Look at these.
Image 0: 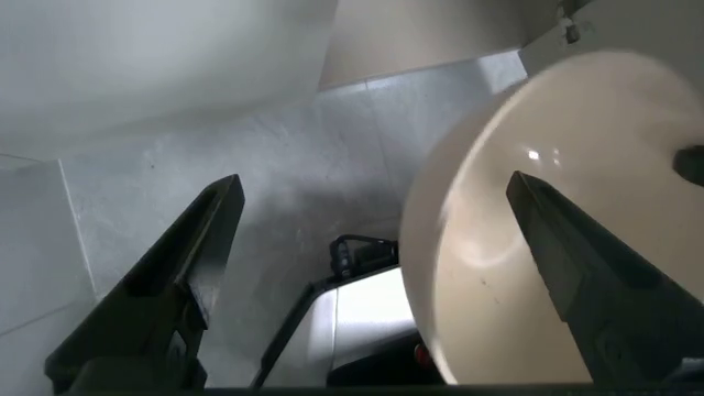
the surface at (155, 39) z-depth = 23.9 cm
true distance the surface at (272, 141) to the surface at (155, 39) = 40.5 cm
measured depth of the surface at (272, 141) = 64.4 cm
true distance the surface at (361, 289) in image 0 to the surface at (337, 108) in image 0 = 36.0 cm
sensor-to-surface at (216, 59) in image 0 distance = 29.6 cm
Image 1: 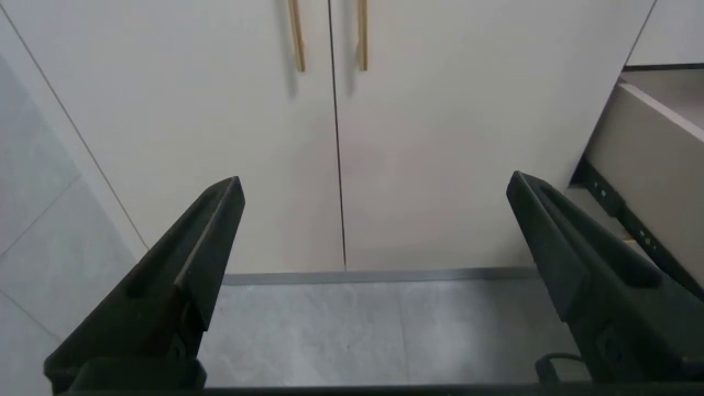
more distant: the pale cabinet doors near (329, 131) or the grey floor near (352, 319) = the grey floor
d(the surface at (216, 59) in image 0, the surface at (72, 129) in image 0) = 17.7 cm
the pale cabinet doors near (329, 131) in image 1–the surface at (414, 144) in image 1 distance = 13.3 cm
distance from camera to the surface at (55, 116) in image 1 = 50.0 cm
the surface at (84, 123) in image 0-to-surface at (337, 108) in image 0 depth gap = 32.1 cm
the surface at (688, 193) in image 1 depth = 42.9 cm
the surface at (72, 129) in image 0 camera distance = 35.0 cm
